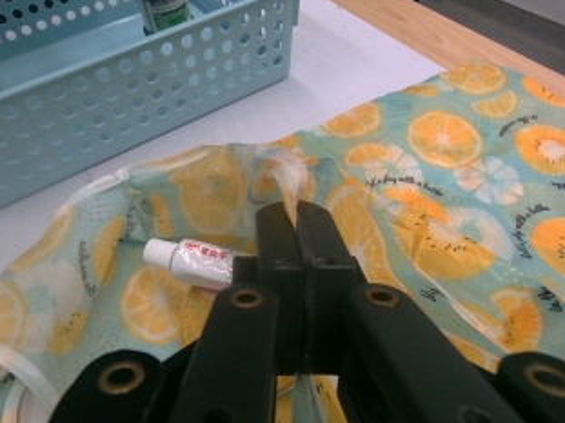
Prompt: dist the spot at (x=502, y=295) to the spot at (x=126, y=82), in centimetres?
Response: Approximately 24.5 centimetres.

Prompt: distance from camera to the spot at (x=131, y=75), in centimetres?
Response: That's 24.9 centimetres.

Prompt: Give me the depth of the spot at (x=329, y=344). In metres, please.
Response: The camera is 0.084 metres from the spot at (x=329, y=344).

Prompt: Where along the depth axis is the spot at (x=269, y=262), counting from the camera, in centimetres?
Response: It's about 8.6 centimetres away.

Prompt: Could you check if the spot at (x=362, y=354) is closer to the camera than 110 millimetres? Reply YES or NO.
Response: YES

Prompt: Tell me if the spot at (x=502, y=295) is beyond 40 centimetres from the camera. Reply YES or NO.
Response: NO

